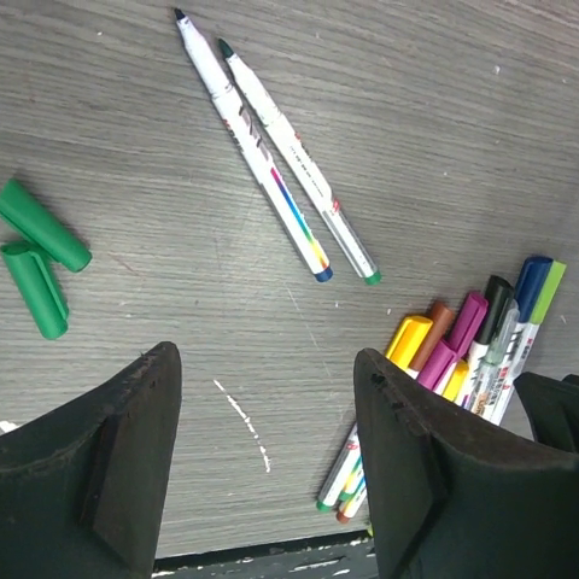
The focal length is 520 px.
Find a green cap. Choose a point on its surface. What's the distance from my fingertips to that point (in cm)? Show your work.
Where the fingertips would meet: at (265, 355), depth ≈ 14.9 cm
Green cap: at (19, 210), depth ≈ 18.7 cm
Forward = object depth − fingertip depth = 18.7 − 14.9 = 3.8 cm
Right of the fingertips ≈ -8.9 cm
Down from the fingertips ≈ -4.8 cm
Straight-line distance = √(forward² + right² + down²) = √(3.8² + (-8.9)² + (-4.8)²) = 10.8 cm
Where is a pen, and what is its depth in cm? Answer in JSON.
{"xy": [275, 123], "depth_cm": 21.2}
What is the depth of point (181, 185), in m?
0.216
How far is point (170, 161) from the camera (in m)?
0.210
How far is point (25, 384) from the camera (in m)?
0.230
